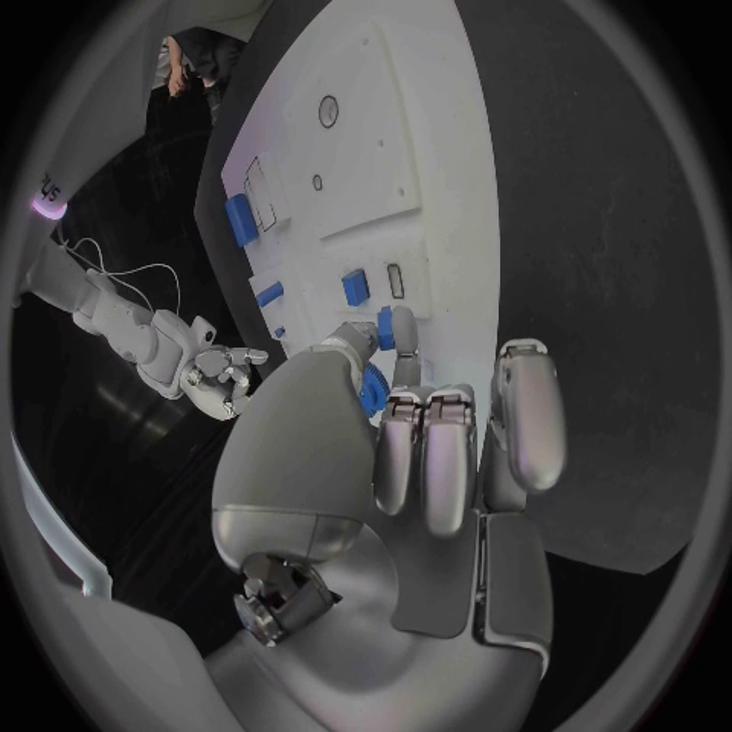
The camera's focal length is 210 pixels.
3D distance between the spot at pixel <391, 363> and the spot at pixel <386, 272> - 8.4 centimetres
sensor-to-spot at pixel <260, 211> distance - 20.4 centimetres
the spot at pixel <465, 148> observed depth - 8.8 centimetres
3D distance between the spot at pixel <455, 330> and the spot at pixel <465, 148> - 10.6 centimetres
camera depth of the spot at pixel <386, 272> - 15.9 centimetres
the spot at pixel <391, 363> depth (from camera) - 21.9 centimetres
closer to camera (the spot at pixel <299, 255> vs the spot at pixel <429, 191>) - the spot at pixel <429, 191>
